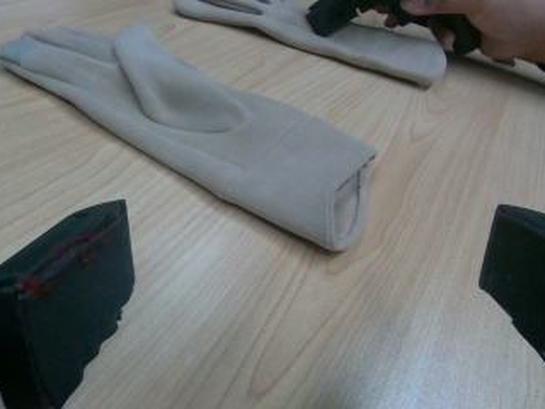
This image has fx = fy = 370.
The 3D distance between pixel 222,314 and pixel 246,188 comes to 0.061 metres.
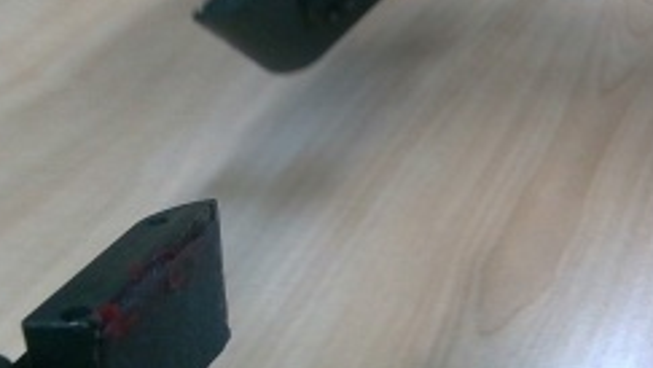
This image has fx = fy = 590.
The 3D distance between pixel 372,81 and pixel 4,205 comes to 0.138 metres.
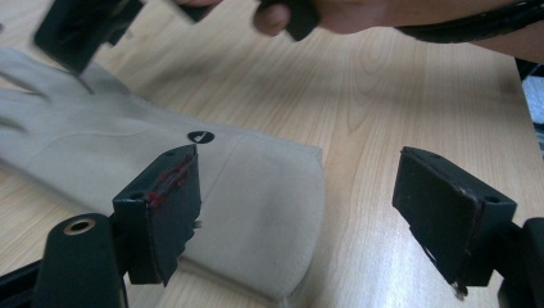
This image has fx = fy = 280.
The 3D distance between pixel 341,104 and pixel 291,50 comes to 0.086 metres.
